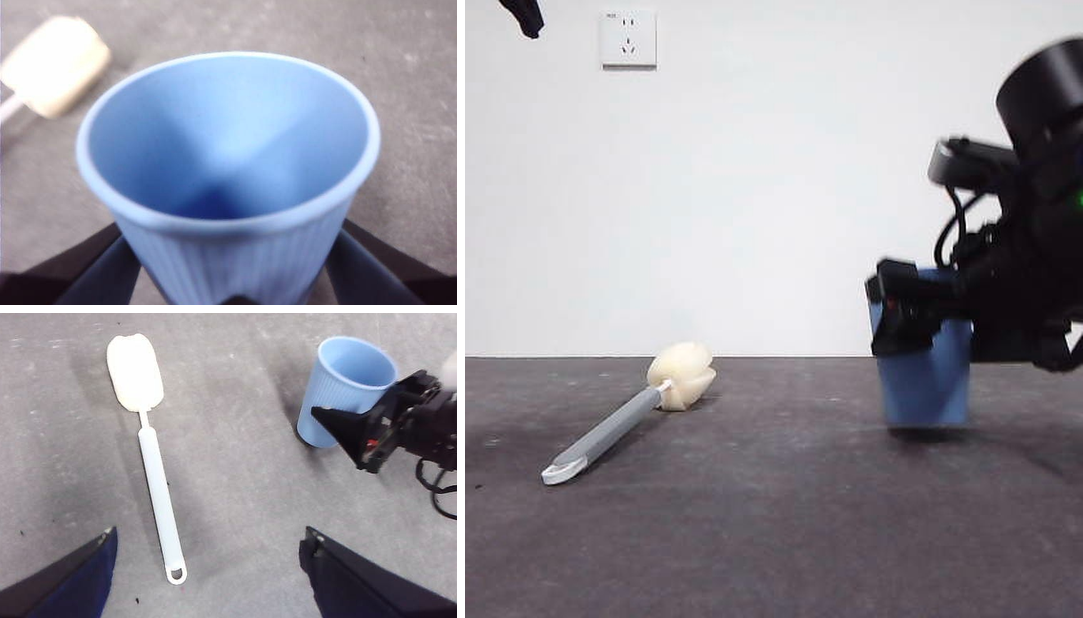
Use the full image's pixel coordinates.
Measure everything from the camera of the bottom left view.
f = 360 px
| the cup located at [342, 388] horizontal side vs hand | right |
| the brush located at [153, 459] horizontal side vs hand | left |
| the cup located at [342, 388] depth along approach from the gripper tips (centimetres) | 26.1 |
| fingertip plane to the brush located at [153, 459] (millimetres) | 250 |
